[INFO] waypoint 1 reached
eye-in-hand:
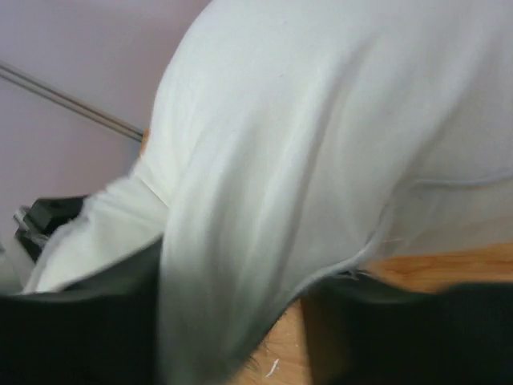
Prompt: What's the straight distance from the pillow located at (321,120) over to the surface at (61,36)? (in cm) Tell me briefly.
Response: Somewhere around 78.3 cm.

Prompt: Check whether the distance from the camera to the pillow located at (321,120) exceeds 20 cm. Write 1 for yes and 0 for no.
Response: 0

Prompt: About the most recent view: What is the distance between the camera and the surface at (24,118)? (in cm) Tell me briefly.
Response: Somewhere near 79.3 cm.

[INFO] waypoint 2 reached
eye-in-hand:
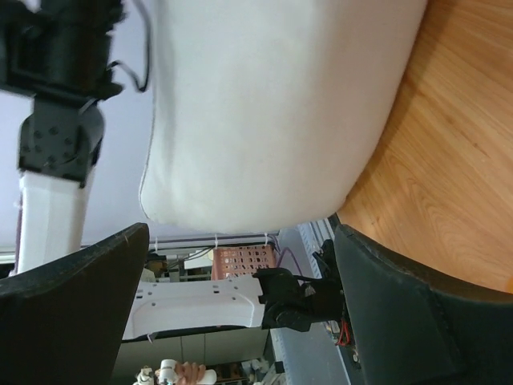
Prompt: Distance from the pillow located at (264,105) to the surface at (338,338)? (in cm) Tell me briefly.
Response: Straight line: 40.0 cm.

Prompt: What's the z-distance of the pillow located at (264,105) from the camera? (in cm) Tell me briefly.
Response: The camera is 30.6 cm from the pillow located at (264,105).

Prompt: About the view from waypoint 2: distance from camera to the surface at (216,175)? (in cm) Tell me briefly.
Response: 35.2 cm.

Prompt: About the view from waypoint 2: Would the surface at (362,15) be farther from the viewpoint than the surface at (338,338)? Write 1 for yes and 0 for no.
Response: 0

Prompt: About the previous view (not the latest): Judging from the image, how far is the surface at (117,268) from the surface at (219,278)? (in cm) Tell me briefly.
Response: Approximately 3.0 cm.

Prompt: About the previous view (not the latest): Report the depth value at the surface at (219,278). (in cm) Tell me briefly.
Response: Roughly 9.2 cm from the viewpoint.

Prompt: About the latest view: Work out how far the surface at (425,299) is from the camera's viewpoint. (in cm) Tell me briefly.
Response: The camera is 7.2 cm from the surface at (425,299).

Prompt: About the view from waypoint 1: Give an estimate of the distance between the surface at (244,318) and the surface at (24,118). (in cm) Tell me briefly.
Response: Around 94.3 cm, point to point.

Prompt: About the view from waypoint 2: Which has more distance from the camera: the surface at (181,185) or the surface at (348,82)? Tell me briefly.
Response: The surface at (181,185) is further away.

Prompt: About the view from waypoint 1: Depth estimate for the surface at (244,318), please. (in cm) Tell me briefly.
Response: Approximately 9.2 cm.

